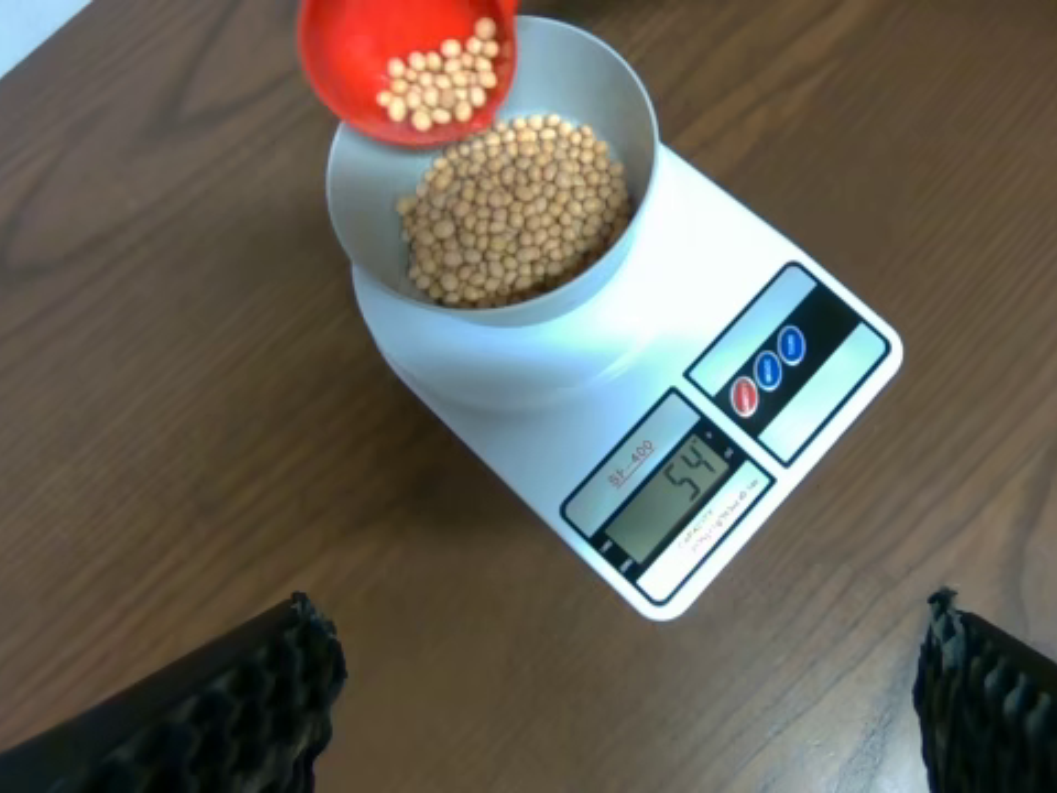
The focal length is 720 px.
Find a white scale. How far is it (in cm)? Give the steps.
Pixel: (655, 408)
Edges: (493, 468), (734, 201)
Size in the image = √((734 - 493)² + (468 - 201)²) = 360 px
Physical size ≈ 15.0 cm
Depth = focal length × physical size / size in the image = 720 × 15.0 / 360 = 30.0 cm
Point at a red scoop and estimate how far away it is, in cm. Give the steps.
Pixel: (342, 51)
Edges: (307, 73), (511, 73)
Size in the image = 511 - 307 = 204 px
Physical size ≈ 6.2 cm
Depth = focal length × physical size / size in the image = 720 × 6.2 / 204 = 21.9 cm
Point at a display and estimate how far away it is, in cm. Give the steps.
Pixel: (663, 503)
Edges: (624, 547), (711, 450)
Size in the image = √((711 - 624)² + (547 - 450)²) = 130 px
Physical size ≈ 5.1 cm
Depth = focal length × physical size / size in the image = 720 × 5.1 / 130 = 28.2 cm
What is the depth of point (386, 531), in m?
0.31
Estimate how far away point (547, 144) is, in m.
0.29
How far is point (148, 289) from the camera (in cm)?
34.9
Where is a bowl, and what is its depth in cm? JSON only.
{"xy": [575, 80], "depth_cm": 27.7}
